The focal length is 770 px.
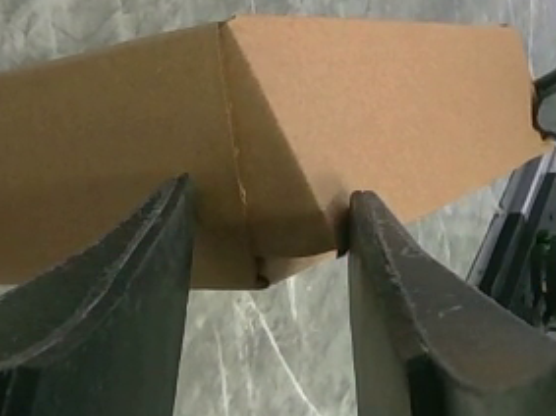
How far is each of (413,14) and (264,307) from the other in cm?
21.3

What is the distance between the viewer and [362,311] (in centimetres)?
11.5

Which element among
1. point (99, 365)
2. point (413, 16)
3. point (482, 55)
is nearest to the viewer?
point (99, 365)

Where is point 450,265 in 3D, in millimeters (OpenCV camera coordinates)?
(103, 34, 462)

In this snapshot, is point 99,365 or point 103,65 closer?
point 99,365

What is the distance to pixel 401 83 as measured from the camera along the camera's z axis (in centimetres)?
18.9

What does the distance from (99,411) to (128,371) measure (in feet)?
0.041

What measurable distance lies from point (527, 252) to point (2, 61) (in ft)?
1.414

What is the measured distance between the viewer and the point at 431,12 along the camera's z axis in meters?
0.455

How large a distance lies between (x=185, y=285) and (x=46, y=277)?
41mm

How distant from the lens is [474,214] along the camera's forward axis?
497 mm

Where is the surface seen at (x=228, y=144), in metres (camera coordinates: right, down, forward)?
(-0.009, -0.012, 0.148)

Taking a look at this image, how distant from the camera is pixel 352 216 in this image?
13.5cm

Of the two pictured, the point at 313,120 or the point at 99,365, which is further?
the point at 313,120

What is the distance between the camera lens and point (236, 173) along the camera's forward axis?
0.149 m

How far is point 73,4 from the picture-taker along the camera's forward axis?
0.748 ft

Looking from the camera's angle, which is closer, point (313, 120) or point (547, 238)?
point (313, 120)

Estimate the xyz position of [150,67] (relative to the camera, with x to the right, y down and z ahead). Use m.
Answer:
(-0.026, -0.029, 0.155)

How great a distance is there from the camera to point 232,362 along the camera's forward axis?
28.8 centimetres

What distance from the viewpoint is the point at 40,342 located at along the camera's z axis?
0.078 metres

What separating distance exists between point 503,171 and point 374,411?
0.147m

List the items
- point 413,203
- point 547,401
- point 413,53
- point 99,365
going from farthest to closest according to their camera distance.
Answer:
point 413,53, point 413,203, point 99,365, point 547,401
